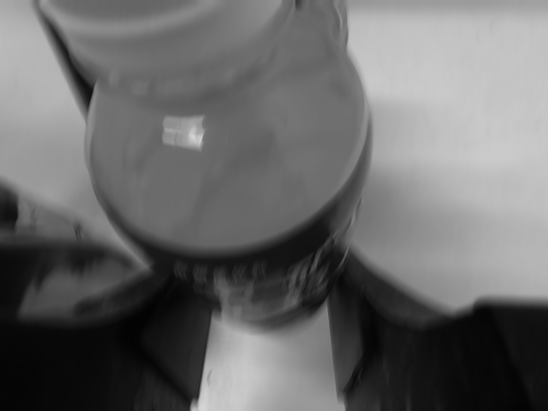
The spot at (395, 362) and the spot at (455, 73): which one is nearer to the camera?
spot at (395, 362)
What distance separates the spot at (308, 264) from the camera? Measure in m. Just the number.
0.079
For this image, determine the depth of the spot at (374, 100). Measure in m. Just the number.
0.262
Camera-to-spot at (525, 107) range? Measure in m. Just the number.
0.248
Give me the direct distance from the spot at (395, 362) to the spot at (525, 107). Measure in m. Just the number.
0.265
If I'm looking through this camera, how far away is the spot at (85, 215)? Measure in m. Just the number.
0.255
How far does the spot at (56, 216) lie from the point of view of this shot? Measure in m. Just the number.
0.215
